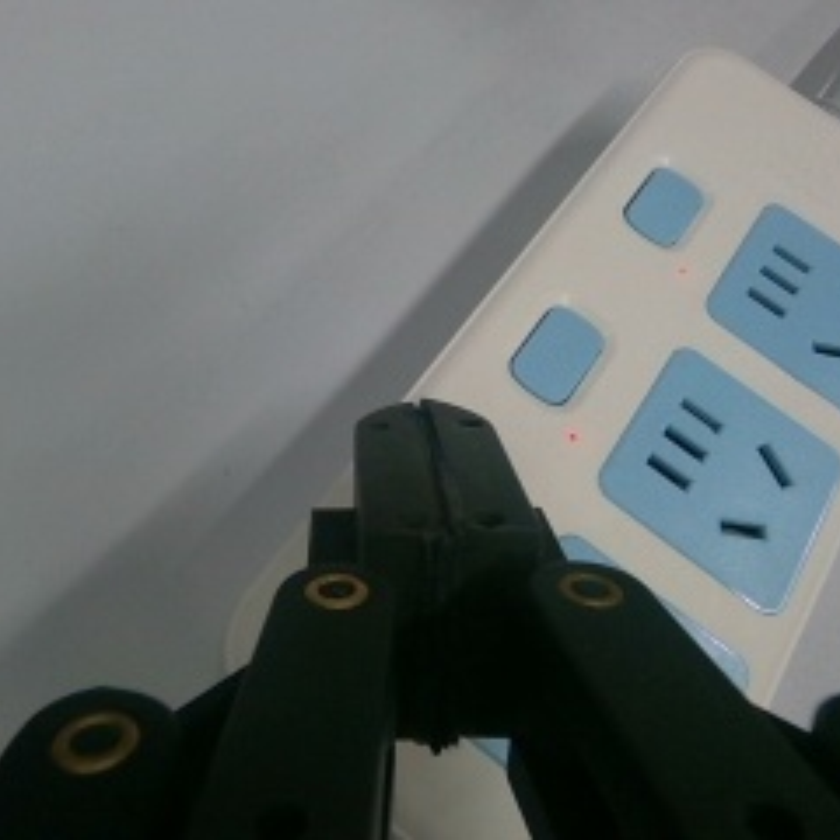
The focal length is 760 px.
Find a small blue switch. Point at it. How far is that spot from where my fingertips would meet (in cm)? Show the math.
Where the fingertips would meet: at (411, 470), depth: about 11.4 cm
Small blue switch: at (663, 208), depth: about 14.3 cm
Ahead = object depth - fingertip depth = 14.3 - 11.4 = 2.9 cm
Right of the fingertips: about 5.0 cm
Down from the fingertips: about -4.8 cm
Total distance = sqrt(ahead^2 + right^2 + down^2) = sqrt(2.9^2 + 5.0^2 + (-4.8)^2) = 7.5 cm
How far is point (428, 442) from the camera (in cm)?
9.4
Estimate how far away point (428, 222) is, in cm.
16.9
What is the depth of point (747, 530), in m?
0.120
